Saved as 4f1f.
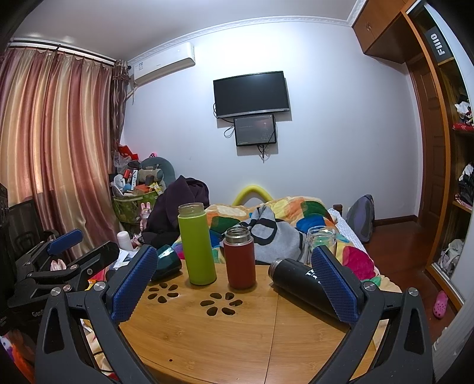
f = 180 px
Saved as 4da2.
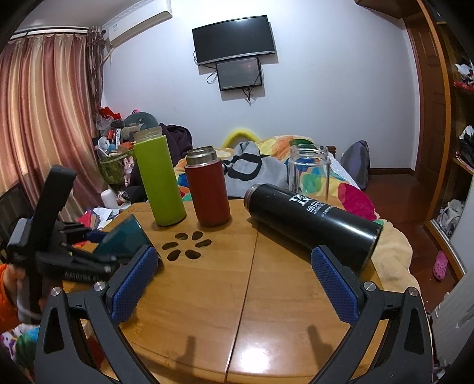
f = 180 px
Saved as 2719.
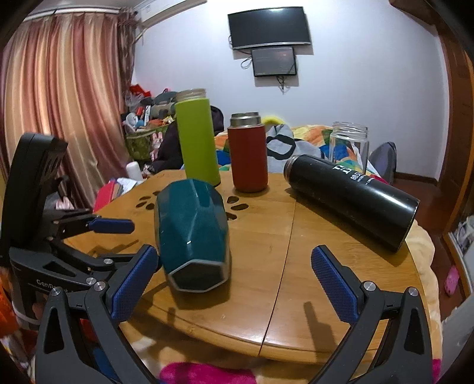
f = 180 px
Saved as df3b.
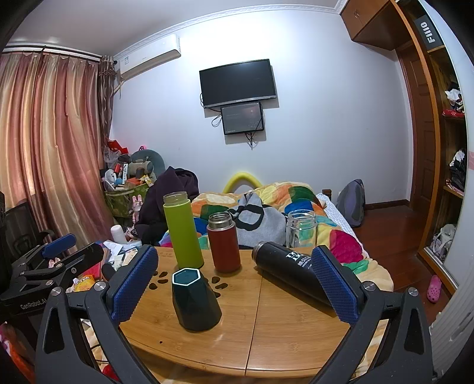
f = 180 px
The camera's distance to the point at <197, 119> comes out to 183.5 centimetres.
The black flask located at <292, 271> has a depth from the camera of 28.8 centimetres.
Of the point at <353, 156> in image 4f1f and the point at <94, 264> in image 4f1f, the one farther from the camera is the point at <353, 156> in image 4f1f.
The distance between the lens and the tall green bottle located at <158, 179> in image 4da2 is 30.2 centimetres.
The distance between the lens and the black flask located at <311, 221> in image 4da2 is 19.7 centimetres.
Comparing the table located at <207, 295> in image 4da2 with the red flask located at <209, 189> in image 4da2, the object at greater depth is the red flask.
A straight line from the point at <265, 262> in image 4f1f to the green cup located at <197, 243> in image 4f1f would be 28.7 centimetres long.
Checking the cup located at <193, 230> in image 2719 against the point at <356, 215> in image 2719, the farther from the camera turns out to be the point at <356, 215> in image 2719.
